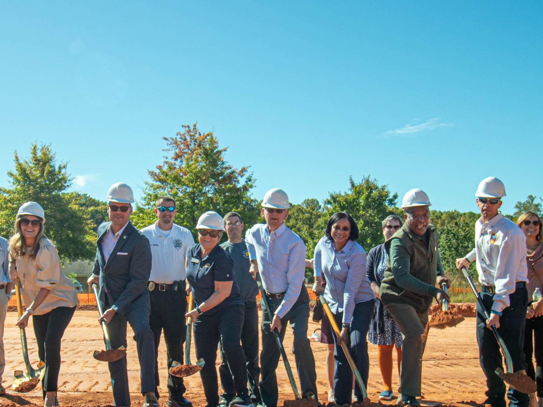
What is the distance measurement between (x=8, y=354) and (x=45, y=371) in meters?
5.03

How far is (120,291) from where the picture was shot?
5.38m

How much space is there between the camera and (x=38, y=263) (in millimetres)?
5594

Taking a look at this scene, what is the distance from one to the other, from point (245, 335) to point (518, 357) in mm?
2557

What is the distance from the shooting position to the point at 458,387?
8.04 metres

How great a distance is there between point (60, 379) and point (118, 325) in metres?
3.43

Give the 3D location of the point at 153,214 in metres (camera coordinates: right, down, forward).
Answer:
(-5.47, 0.54, 27.05)

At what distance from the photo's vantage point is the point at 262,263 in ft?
19.2

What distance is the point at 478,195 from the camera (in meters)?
5.73

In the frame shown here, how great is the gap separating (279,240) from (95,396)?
3021mm

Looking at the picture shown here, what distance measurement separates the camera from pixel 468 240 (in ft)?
145

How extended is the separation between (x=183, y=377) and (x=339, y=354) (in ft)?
7.15

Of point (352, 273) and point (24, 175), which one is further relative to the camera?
point (24, 175)

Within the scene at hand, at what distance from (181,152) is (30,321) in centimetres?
2229

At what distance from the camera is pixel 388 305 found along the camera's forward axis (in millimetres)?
5560

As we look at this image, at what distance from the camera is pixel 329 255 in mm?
6042

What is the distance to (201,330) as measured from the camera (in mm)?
5511

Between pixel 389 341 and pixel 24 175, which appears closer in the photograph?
pixel 389 341

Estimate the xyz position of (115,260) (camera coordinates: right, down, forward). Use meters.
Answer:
(-1.45, 0.54, 5.36)

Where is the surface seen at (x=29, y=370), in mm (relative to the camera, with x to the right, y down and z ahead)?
(-2646, 1831, 6157)
